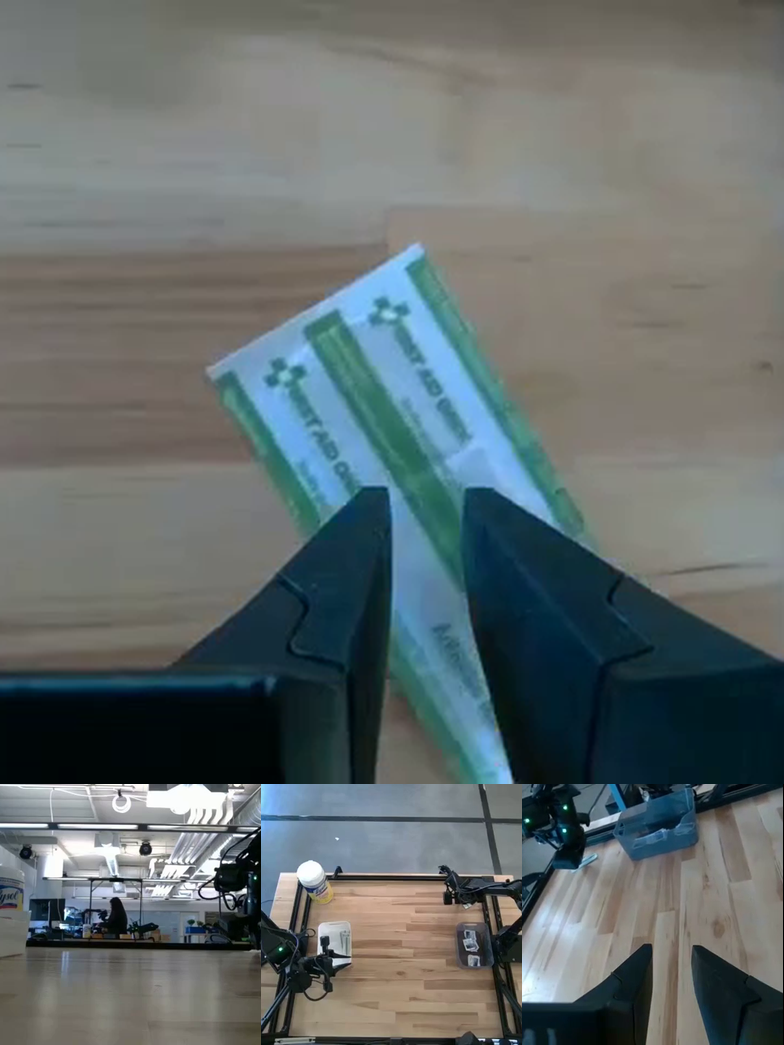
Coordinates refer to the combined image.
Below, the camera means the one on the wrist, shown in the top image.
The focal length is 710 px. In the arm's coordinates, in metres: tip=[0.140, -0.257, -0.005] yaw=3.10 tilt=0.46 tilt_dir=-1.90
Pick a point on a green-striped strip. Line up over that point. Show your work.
Green-striped strip: pixel (377, 414)
Going straight down, the gripper lands at: (418, 509)
Gap right in the image ≈ -0.008 m
Gap up in the image ≈ 0.016 m
Image right, in the arm's axes = (cos(yaw), sin(yaw)) = (cos(3.10), sin(3.10)) = (-0.999, 0.042)
Image up, in the arm's axes = (-sin(yaw), cos(yaw)) = (-0.042, -0.999)
Move = gap right * image right + gap up * image up = -0.008 * (-0.999, 0.042) + 0.016 * (-0.042, -0.999) = (0.007, -0.016) m
New position = tip + move = (0.140, -0.257) + (0.007, -0.016) = (0.147, -0.273) m
Distance to move = sqrt(0.007^2 + (-0.016)^2) = 0.017 m
Lined up to begin with (within 0.02 m)? 0.017 < 0.02, so yes
